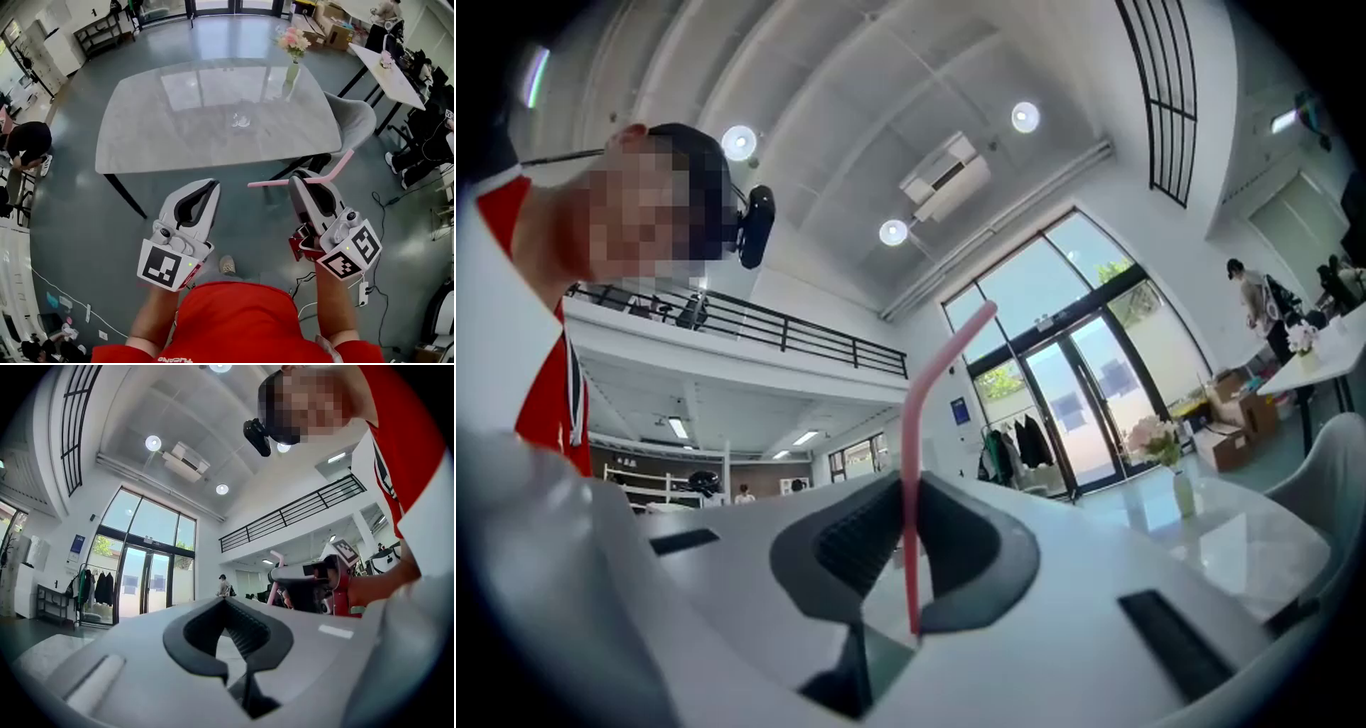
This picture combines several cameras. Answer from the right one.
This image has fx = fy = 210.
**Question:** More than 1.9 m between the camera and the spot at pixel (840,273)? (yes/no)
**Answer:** yes

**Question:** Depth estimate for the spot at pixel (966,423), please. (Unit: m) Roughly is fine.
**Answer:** Maybe 3.48 m.

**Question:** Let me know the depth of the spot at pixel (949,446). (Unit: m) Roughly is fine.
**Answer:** Roughly 3.60 m from the viewpoint.

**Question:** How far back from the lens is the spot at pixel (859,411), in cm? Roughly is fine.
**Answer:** The camera is 436 cm from the spot at pixel (859,411).

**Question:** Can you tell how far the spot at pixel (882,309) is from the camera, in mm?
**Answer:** The camera is 5118 mm from the spot at pixel (882,309).

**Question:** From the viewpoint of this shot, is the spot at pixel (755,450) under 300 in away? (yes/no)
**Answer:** yes

